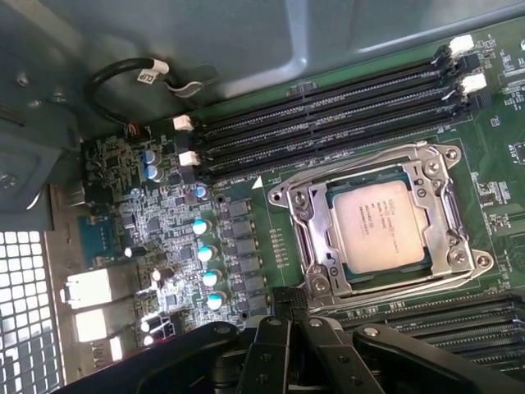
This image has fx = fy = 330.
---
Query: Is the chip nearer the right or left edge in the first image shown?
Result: Right
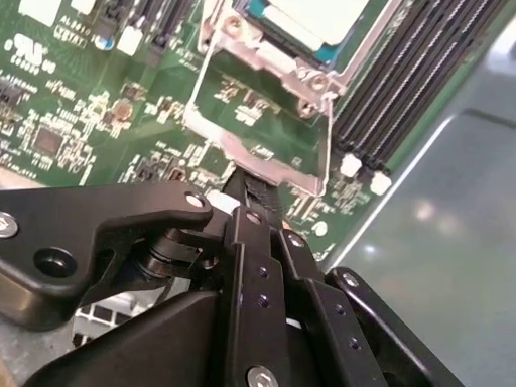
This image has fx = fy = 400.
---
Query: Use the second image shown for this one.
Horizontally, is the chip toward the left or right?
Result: Left
